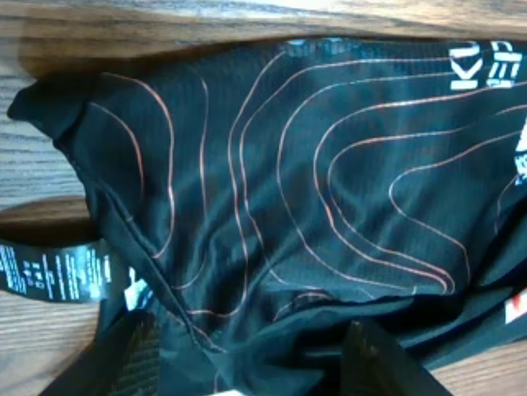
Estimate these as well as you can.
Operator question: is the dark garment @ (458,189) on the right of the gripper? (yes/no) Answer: yes
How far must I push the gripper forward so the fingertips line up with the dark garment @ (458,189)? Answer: 105 millimeters
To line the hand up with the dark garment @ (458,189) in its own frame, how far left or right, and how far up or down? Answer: right 79 millimeters / down 31 millimeters
